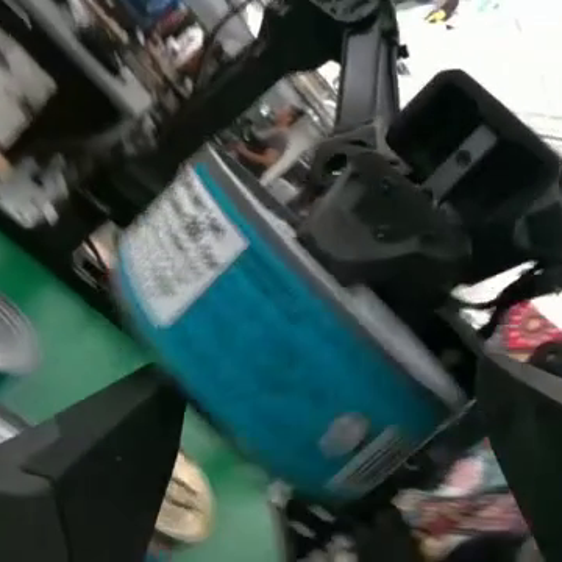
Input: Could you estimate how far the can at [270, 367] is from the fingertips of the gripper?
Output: 2.7 centimeters.
